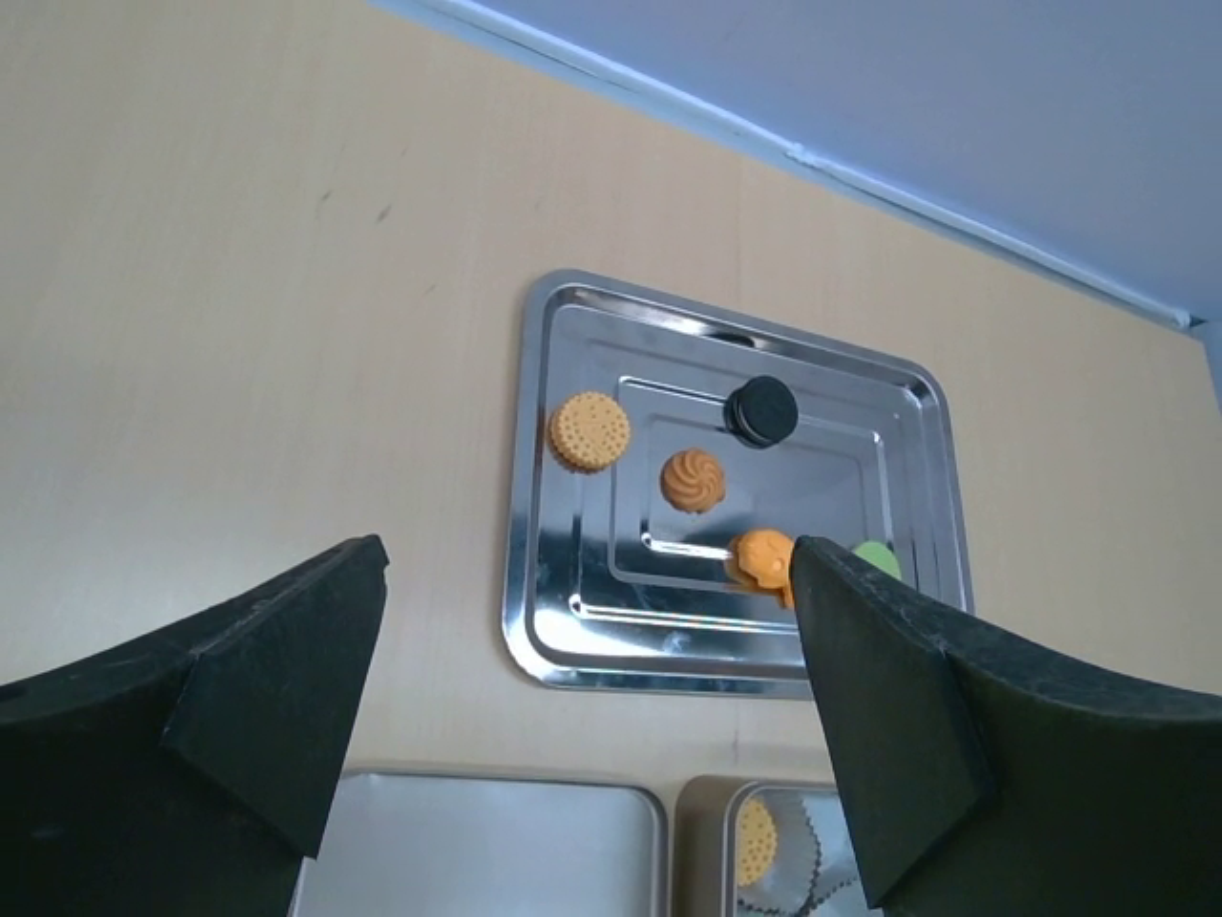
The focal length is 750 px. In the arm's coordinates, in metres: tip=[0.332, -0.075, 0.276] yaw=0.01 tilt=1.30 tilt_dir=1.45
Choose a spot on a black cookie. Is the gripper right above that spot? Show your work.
Black cookie: at (762, 409)
Spot straight below the gripper: (393, 680)
Gap right in the picture: about 0.224 m
Gap up in the picture: about 0.184 m
Picture right, in the arm's axes = (cos(yaw), sin(yaw)) = (cos(0.01), sin(0.01)) = (1.000, 0.010)
Picture up, in the arm's axes = (-sin(yaw), cos(yaw)) = (-0.010, 1.000)
Move = gap right * picture right + gap up * picture up = 0.224 * (1.000, 0.010) + 0.184 * (-0.010, 1.000) = (0.222, 0.186) m
Goal = tip + move = (0.332, -0.075) + (0.222, 0.186) = (0.554, 0.111) m
Length of the move = sqrt(0.222^2 + 0.186^2) = 0.290 m
Lined up (within 0.02 m)? 0.290 >= 0.02, so no
